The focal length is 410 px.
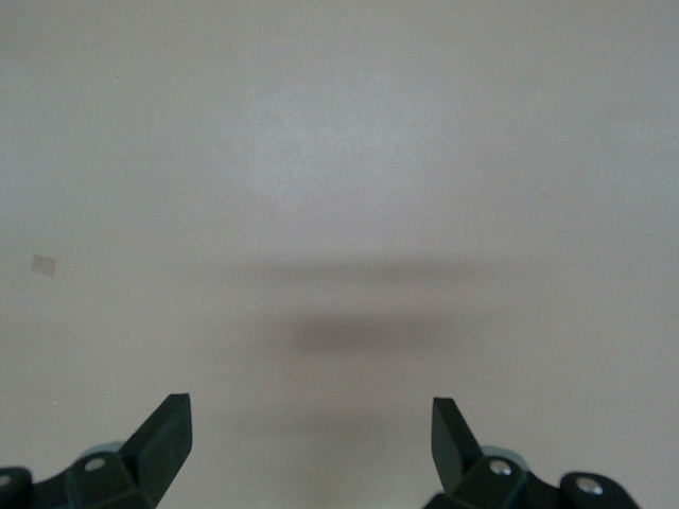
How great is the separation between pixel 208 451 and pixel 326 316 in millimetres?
256

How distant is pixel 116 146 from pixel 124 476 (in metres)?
0.505

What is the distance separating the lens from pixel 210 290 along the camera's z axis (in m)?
0.539

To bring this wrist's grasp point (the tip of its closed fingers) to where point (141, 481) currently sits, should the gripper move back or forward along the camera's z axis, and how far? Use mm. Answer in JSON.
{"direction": "back", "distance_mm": 48}

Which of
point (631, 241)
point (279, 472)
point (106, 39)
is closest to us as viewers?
point (106, 39)

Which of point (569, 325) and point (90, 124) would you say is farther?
point (569, 325)

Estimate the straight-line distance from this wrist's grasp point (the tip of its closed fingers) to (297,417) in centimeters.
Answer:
43.5

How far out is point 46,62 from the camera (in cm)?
49.8

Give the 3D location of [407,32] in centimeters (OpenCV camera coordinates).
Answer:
(8.0, -27.1, 49.4)

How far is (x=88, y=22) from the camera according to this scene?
1.612 feet

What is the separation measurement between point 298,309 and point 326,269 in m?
0.064

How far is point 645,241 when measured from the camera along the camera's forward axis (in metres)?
0.530

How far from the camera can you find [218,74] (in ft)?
1.643

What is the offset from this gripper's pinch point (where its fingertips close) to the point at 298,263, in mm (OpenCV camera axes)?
(-46, -50, 371)

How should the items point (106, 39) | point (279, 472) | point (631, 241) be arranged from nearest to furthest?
point (106, 39) → point (631, 241) → point (279, 472)

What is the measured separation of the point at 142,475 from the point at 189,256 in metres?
0.445

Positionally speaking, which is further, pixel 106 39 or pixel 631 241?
pixel 631 241

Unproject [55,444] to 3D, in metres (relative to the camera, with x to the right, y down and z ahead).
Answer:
(-0.400, 0.264, 0.568)

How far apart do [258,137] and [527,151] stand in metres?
0.339

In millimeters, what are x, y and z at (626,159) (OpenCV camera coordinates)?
(360, -122, 515)

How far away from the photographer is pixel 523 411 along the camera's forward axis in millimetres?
561

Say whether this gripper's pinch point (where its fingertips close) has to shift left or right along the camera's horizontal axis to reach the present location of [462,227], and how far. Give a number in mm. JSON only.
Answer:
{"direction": "right", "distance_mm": 165}

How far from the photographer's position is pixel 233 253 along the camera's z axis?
0.532 meters

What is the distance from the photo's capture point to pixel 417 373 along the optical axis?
55.6 cm

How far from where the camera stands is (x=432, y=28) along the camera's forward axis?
0.493 meters

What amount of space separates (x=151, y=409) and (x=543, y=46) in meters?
0.695
